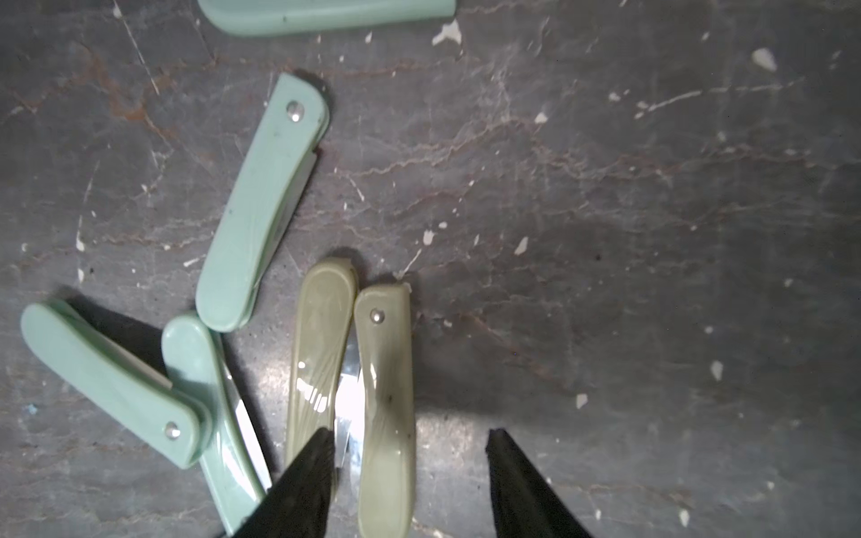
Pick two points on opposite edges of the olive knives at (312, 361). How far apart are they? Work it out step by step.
True size ≈ 2.0 cm
Endpoints: (291, 358), (341, 367)
Apparent size = √((341 - 291)² + (367 - 358)²) = 51 px
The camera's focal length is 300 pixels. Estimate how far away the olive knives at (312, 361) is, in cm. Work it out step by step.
Depth = focal length × true size / apparent size = 300 × 2.0 / 51 = 11.8 cm
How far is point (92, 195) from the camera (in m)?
0.131
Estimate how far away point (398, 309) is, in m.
0.112
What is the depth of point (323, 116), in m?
0.112
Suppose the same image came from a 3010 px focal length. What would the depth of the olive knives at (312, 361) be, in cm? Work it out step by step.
Depth = focal length × true size / apparent size = 3010 × 2.0 / 51 = 118.0 cm
